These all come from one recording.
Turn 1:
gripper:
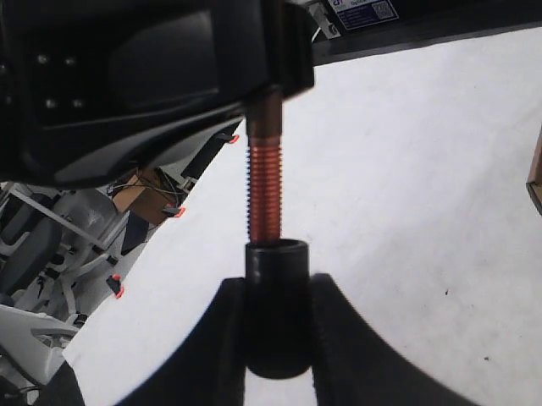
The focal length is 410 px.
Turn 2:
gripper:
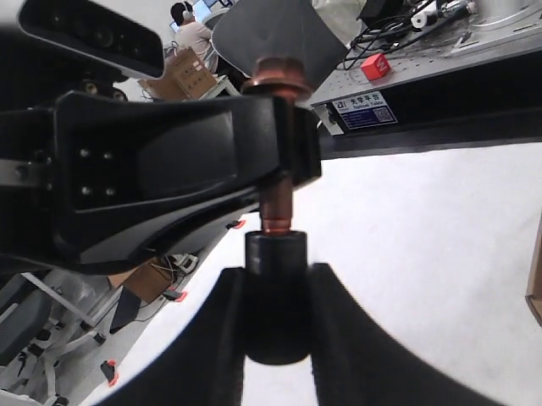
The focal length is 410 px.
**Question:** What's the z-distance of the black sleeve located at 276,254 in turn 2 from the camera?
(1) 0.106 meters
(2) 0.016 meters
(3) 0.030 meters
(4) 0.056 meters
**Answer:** (1) 0.106 meters

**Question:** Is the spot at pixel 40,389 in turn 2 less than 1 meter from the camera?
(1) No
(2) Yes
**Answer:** (1) No

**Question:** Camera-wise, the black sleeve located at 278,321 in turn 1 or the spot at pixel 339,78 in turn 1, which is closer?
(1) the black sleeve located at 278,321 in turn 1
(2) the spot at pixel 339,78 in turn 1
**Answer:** (1) the black sleeve located at 278,321 in turn 1

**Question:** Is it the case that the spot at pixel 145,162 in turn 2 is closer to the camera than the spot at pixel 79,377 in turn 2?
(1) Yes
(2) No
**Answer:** (1) Yes

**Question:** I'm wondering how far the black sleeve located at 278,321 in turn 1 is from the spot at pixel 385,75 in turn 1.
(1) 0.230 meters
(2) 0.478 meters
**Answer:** (2) 0.478 meters

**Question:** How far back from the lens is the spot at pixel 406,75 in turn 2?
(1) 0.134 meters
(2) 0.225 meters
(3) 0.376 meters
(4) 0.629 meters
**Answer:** (4) 0.629 meters

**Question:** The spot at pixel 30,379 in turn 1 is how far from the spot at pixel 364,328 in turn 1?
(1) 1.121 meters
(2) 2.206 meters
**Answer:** (1) 1.121 meters

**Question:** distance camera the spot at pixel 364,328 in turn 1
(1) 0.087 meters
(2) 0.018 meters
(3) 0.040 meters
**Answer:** (1) 0.087 meters

